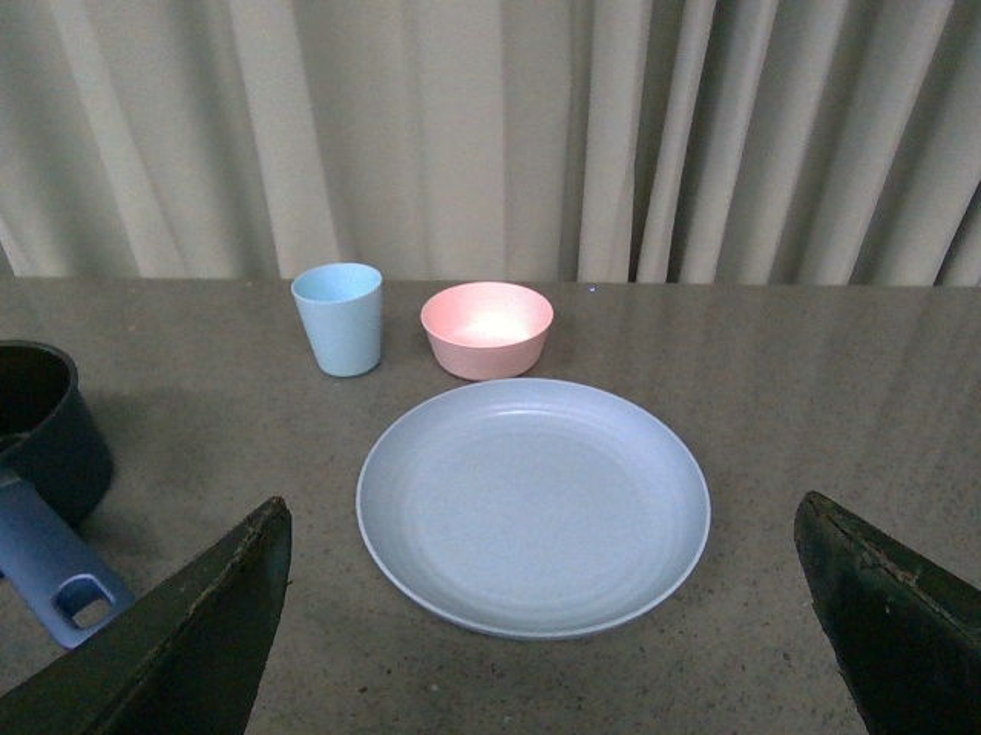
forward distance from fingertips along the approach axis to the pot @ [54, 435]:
23.7 centimetres.
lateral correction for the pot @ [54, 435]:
Left.
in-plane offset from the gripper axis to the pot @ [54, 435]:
Left: 28.6 centimetres and down: 15.6 centimetres.
